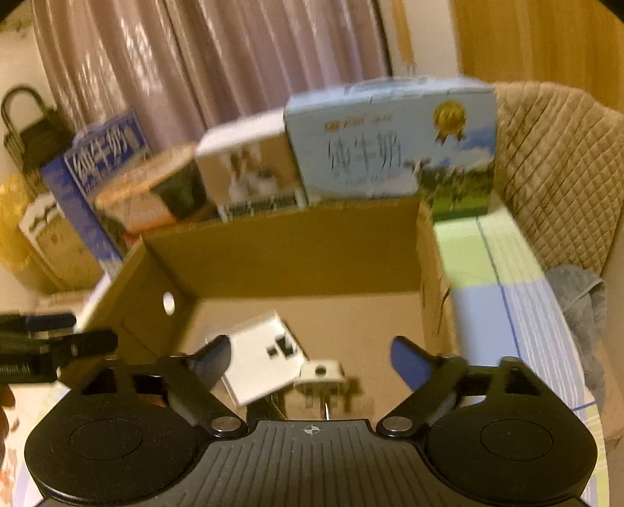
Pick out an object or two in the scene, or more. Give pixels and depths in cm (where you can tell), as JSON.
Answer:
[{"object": "grey cloth", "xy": [585, 304]}, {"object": "white socket plate", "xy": [265, 359], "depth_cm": 29.9}]

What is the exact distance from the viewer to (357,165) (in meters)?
0.35

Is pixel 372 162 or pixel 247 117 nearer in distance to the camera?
pixel 372 162

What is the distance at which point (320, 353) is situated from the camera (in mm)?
308

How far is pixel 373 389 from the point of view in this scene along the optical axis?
0.869 feet

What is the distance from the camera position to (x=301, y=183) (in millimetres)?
378

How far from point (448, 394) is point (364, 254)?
235 millimetres

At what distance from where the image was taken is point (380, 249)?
0.946 feet

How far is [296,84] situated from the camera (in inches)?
42.94

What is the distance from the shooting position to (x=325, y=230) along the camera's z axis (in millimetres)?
282

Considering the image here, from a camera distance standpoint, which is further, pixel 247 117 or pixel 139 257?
pixel 247 117

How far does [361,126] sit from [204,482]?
35.2 centimetres

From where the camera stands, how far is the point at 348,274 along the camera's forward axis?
0.32 m

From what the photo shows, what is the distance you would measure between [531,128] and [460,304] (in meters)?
0.36

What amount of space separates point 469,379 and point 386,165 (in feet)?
1.05

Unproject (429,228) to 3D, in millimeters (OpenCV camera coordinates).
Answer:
(92, -33, 215)

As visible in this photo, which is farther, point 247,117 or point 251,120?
point 247,117

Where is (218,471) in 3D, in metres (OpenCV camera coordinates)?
(-0.017, 0.037, 0.042)
